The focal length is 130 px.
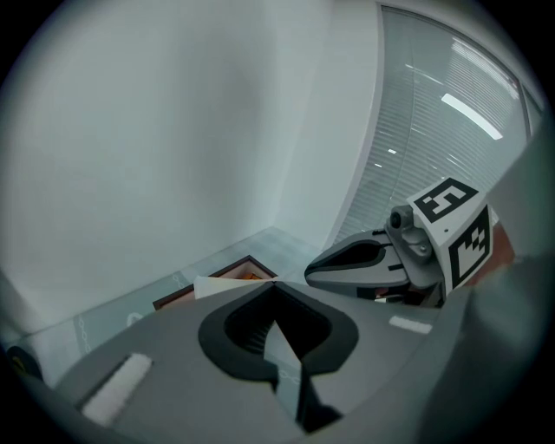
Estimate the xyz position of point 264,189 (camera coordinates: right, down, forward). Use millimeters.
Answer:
(-46, -115, 467)

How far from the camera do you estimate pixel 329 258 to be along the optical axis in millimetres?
141

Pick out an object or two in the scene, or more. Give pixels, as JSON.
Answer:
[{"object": "tissue", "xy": [217, 286]}]

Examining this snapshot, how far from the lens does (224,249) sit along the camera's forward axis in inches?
15.47

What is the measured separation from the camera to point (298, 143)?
51.3cm

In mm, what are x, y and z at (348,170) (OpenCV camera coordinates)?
(281, -202, 465)

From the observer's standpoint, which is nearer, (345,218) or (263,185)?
(263,185)

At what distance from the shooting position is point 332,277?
116 millimetres

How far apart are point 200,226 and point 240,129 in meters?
0.254

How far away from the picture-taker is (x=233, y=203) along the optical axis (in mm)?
360

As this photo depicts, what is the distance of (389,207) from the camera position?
43.5cm

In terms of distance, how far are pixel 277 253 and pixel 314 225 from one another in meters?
0.219

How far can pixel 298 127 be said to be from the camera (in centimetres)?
48.3

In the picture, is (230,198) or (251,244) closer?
(230,198)

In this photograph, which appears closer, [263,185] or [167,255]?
[167,255]

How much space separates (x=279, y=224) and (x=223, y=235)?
31.1 cm

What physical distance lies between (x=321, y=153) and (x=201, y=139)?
44.7 centimetres

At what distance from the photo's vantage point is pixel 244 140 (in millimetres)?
294
